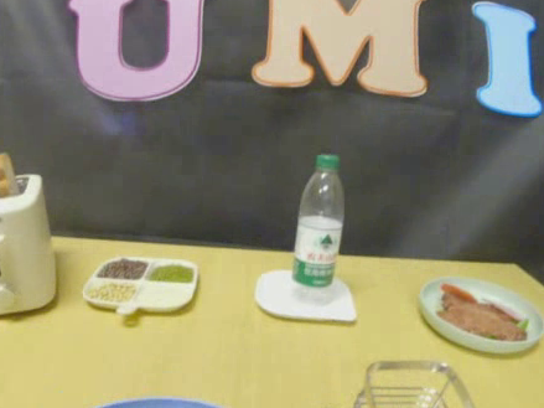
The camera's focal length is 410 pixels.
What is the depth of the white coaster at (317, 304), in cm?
60.9
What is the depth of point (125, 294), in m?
0.550
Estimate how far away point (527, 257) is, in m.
0.759
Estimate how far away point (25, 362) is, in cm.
41.5
